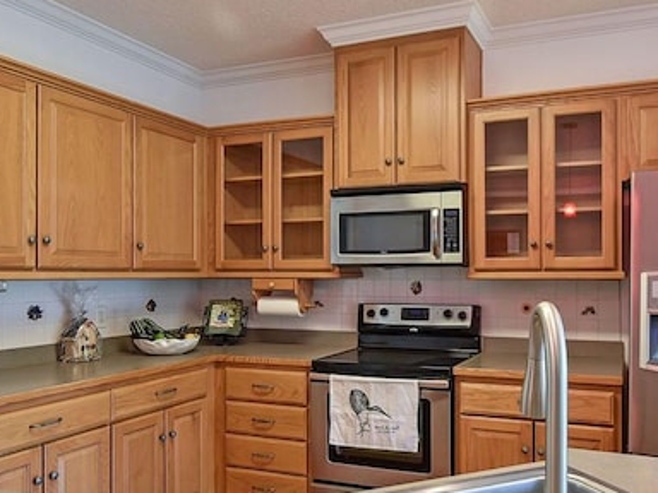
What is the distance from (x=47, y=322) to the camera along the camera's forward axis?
2.98m

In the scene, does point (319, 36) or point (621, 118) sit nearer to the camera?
point (621, 118)

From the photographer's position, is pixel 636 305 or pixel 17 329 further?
pixel 17 329

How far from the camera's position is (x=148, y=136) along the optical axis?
10.5 ft

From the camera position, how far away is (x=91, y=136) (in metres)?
2.85

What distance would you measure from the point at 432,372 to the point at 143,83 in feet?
7.58

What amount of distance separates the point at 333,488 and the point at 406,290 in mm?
1132

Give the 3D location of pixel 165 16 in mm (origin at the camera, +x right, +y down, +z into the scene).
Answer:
(-796, -1125, 3095)

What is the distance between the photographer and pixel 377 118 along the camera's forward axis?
313 cm

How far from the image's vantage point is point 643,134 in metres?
2.65

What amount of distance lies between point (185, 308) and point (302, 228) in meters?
1.01

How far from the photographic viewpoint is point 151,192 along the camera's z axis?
126 inches

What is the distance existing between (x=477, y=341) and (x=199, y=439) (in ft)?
4.94

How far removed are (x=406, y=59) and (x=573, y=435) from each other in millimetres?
1924

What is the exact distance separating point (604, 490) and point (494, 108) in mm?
2164

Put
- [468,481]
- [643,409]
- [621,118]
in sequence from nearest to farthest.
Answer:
[468,481] < [643,409] < [621,118]

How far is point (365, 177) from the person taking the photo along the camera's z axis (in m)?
3.16

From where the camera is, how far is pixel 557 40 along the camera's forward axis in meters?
3.15

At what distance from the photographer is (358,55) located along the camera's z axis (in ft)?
10.4

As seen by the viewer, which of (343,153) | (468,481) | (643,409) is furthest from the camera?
(343,153)

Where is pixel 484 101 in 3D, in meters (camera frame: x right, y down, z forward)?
(0.75, -0.69, 2.94)

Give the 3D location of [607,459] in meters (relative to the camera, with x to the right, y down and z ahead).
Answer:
(0.60, 0.46, 1.28)
